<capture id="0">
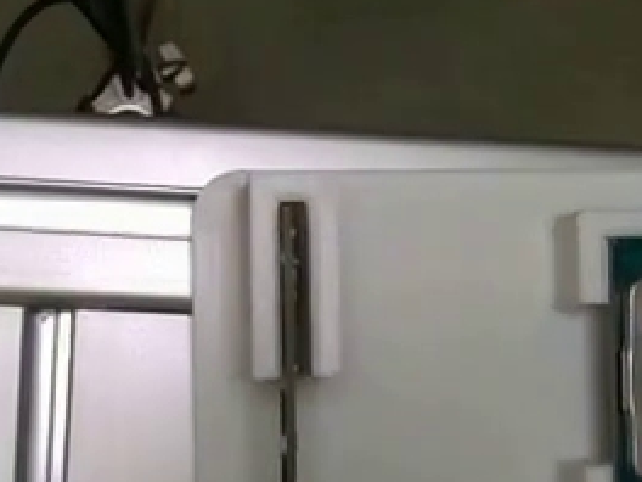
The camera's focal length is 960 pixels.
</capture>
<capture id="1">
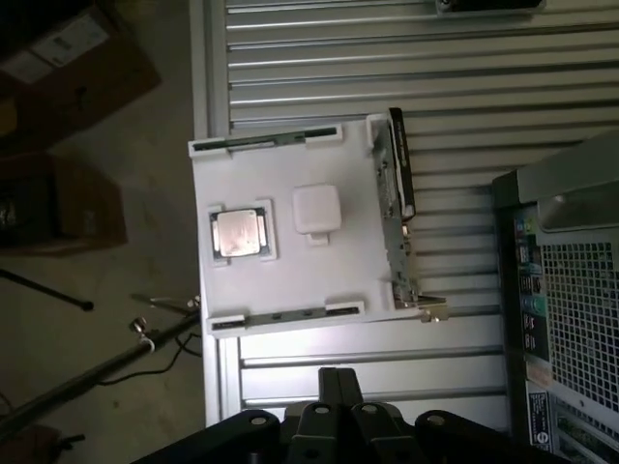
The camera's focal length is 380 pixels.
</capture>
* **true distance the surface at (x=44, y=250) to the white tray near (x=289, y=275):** 102.5 cm
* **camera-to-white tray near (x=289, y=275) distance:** 36.7 cm
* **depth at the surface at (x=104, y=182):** 116.5 cm
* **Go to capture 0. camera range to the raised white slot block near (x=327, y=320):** 16.0 cm
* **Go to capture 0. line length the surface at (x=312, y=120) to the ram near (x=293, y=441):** 89.9 cm
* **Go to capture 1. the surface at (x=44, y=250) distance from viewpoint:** 107.7 cm
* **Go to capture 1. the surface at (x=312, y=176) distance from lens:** 37.2 cm
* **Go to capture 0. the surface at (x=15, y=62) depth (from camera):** 102.2 cm
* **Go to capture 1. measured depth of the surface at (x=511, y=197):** 33.4 cm
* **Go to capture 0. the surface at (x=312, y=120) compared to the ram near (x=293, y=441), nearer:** the ram near (x=293, y=441)
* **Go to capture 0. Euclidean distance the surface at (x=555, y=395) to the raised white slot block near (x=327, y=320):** 5.4 cm
